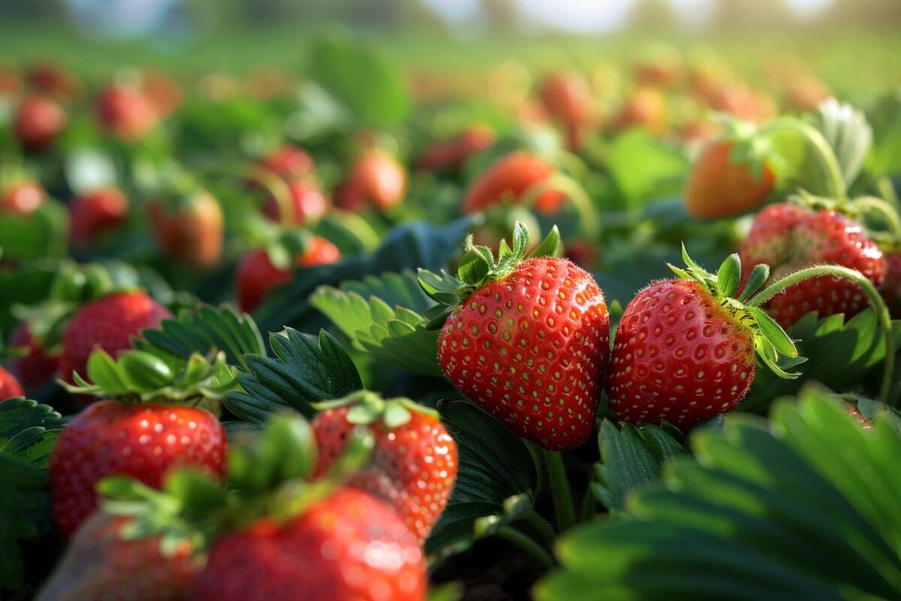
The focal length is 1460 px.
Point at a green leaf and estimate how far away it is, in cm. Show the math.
Location: (479, 473)
Edges: (463, 543), (492, 417)
Apparent size = √((492 − 463)² + (543 − 417)²) = 129 px
Actual size ≈ 2.9 cm
Depth = focal length × actual size / apparent size = 1460 × 2.9 / 129 = 32.8 cm
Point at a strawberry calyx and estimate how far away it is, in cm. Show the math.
Location: (243, 496)
Edges: (103, 509), (373, 444)
Apparent size = √((373 − 103)² + (509 − 444)²) = 278 px
Actual size ≈ 4.7 cm
Depth = focal length × actual size / apparent size = 1460 × 4.7 / 278 = 24.7 cm
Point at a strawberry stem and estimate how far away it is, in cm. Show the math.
Location: (869, 294)
Edges: (796, 272), (893, 349)
Apparent size = √((893 − 796)² + (349 − 272)²) = 124 px
Actual size ≈ 2.7 cm
Depth = focal length × actual size / apparent size = 1460 × 2.7 / 124 = 31.8 cm
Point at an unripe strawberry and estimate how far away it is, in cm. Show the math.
Location: (393, 455)
Edges: (327, 401), (447, 498)
Apparent size = √((447 − 327)² + (498 − 401)²) = 154 px
Actual size ≈ 3.0 cm
Depth = focal length × actual size / apparent size = 1460 × 3.0 / 154 = 28.4 cm
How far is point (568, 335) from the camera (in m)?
0.318
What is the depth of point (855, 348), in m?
0.345
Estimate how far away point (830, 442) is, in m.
0.260
